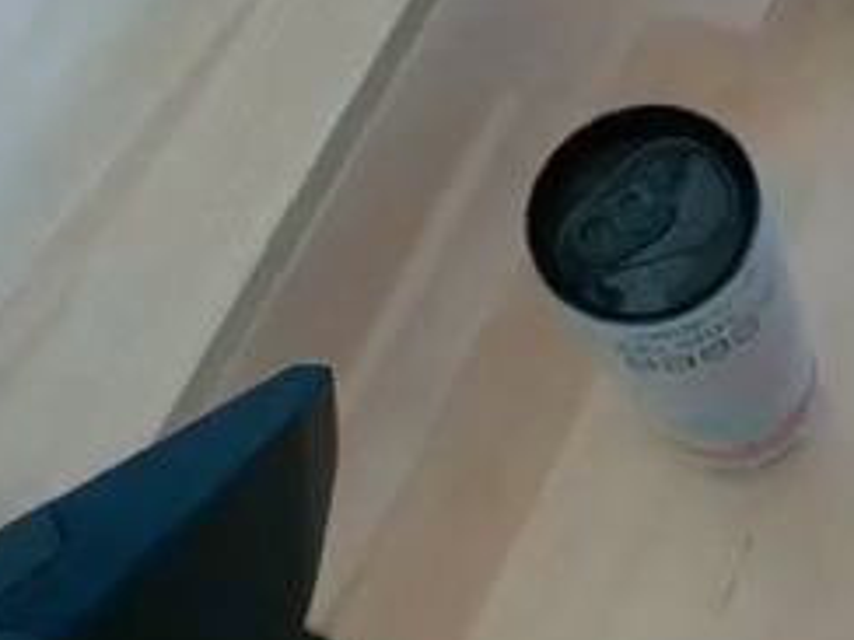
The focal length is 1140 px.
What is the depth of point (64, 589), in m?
0.07
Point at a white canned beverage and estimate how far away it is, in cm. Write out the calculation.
Pixel: (656, 243)
Edges: (591, 335), (778, 242)
Span in pixels = sqrt((778 - 591)^2 + (335 - 242)^2) = 209 px
True span: about 4.7 cm
Depth = focal length * true span / span in pixels = 1140 * 4.7 / 209 = 25.6 cm
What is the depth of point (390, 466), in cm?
41.9
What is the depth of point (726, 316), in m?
0.25
